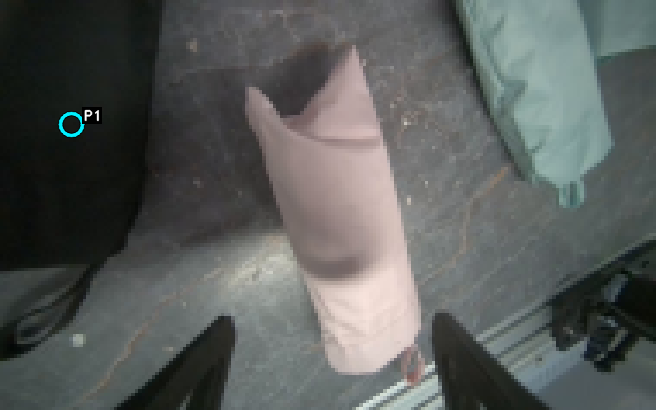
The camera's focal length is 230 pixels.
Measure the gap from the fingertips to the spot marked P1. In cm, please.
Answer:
12.6 cm.
